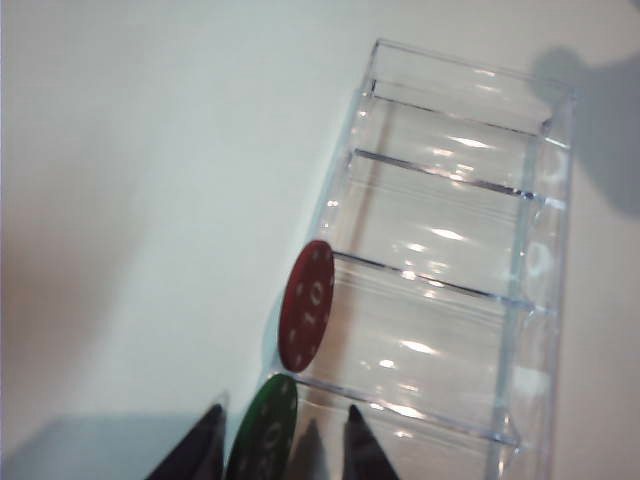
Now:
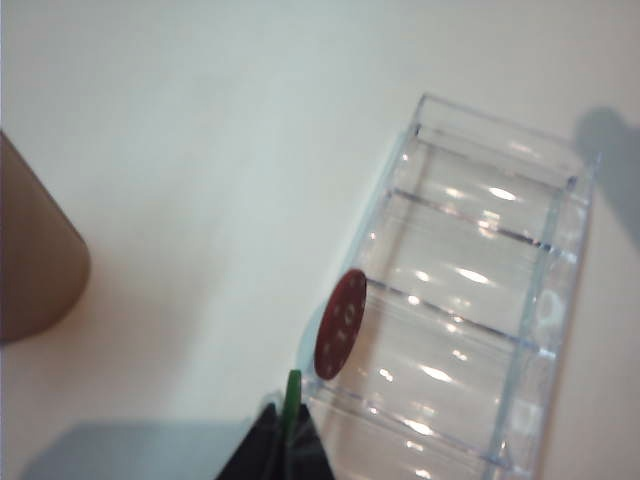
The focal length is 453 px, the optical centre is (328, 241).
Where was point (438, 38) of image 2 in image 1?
out of view
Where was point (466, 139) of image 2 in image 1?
[428, 90]
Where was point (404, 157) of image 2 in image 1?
[362, 114]
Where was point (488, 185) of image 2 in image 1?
[457, 136]
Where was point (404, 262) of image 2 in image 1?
[374, 229]
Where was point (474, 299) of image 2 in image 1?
[455, 261]
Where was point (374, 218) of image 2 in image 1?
[335, 185]
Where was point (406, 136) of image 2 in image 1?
[362, 91]
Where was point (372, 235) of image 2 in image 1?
[334, 203]
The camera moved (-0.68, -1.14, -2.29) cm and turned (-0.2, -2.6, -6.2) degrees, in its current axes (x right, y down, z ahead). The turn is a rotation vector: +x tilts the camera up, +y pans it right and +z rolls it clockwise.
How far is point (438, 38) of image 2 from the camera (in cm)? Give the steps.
Same point in image 1: out of view, so can't triangulate
Estimated depth ≈ 23.5 cm
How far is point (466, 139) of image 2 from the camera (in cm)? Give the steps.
Same point in image 1: (428, 90)
Lens distortion: small
With the camera's turn undone = (428, 90) rotated by (0.2, 2.6, 6.2) degrees = (466, 99)
Parallax in y = 99 - 139 = -40 px
Pixels from centre = 99 - 241 = -142 px
Depth = (focal length · move down - pixels from centre · move ahead) / parallax = (453 · (-1.14) - (-142) · (-2.29)) / (-40) = (-516.42 - 325.18) / (-40) = -841.6 / (-40) = 21.0 cm
